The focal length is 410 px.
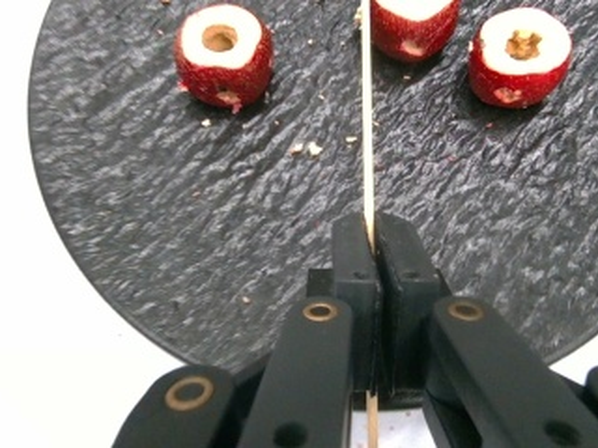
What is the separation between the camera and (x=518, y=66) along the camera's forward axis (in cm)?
11.4

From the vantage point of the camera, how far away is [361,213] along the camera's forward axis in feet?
0.39

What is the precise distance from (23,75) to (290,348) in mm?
161

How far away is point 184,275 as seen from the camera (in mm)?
116

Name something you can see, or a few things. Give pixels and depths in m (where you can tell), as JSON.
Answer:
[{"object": "thin wooden skewer", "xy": [365, 120]}, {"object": "plate", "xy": [135, 187], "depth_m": 0.126}]

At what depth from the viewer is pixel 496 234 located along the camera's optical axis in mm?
117

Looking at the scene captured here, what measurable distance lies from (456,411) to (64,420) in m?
0.12

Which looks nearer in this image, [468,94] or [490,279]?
[490,279]

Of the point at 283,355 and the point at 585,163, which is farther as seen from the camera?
the point at 585,163

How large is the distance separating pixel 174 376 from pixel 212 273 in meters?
0.06

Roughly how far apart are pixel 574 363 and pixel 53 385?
0.524ft

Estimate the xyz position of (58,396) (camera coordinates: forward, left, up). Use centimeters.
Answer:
(12.8, 7.3, -5.3)

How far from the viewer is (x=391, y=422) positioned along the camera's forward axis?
0.10m

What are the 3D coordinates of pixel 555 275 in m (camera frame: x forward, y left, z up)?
(0.107, -0.071, -0.014)

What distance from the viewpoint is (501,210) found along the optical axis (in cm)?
11.9

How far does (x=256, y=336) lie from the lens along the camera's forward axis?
0.11m

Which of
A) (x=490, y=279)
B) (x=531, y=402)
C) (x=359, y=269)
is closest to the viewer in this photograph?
(x=531, y=402)

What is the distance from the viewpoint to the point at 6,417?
0.421ft
